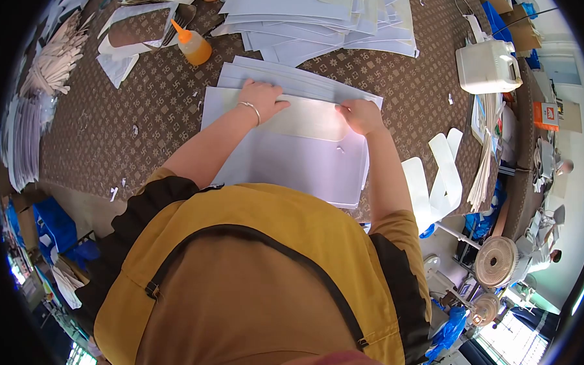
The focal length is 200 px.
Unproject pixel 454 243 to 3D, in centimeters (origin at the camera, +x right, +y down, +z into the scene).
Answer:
(184.8, 73.2, 163.7)

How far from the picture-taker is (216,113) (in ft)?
1.406

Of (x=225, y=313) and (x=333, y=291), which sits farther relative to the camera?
(x=333, y=291)

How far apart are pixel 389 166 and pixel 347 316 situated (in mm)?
297

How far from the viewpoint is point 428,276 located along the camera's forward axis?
5.314 feet

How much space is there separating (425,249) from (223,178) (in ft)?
6.539

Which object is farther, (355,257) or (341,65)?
(341,65)

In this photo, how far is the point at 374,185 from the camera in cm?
38.0

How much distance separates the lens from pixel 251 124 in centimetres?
38.1

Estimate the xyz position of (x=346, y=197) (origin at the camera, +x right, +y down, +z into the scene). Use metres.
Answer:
(0.144, 0.041, 0.515)

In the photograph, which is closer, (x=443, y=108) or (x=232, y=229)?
(x=232, y=229)

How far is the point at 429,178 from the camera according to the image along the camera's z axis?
57.5 cm

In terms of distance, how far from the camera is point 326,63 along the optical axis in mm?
454

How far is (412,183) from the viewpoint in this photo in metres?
0.573

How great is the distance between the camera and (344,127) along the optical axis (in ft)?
1.575

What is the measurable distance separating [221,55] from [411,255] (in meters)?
0.600

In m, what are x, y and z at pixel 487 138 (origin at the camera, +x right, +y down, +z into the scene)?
(0.906, -0.194, 0.569)

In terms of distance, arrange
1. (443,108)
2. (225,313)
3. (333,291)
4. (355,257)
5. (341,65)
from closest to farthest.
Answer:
(225,313) → (333,291) → (355,257) → (341,65) → (443,108)

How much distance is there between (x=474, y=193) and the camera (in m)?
0.636

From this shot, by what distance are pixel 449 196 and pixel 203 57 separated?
0.961m

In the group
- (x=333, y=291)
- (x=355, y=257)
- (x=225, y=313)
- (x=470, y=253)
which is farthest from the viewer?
(x=470, y=253)

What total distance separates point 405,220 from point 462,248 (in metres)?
2.241

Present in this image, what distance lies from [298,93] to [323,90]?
6.5cm
